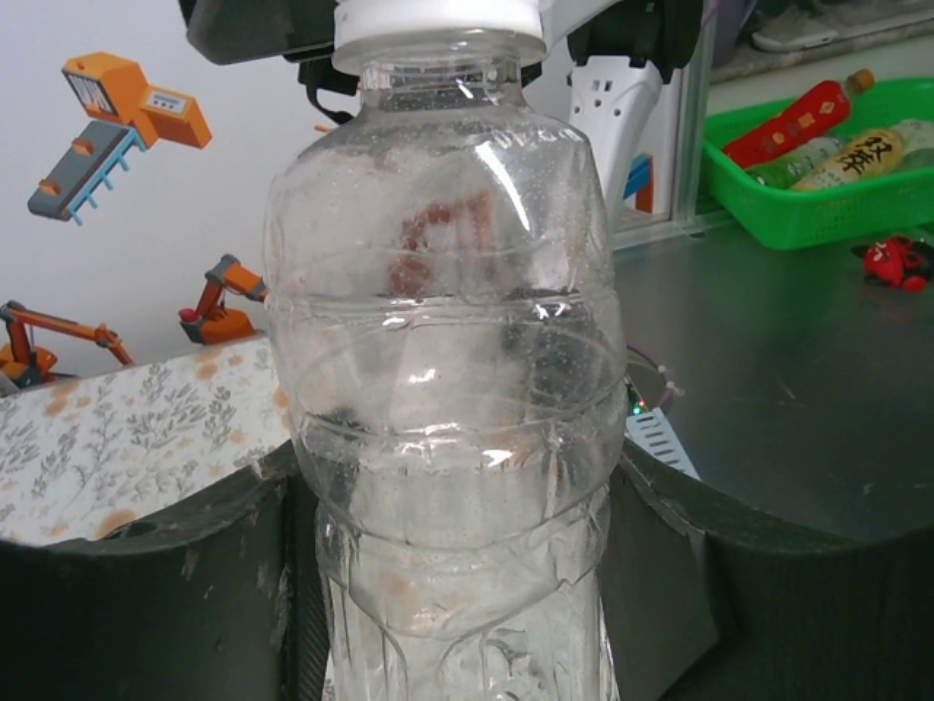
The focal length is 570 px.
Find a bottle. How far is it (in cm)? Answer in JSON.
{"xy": [825, 105], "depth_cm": 75.3}
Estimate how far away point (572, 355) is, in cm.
8.0
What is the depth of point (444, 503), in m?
0.078
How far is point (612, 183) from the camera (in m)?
0.447
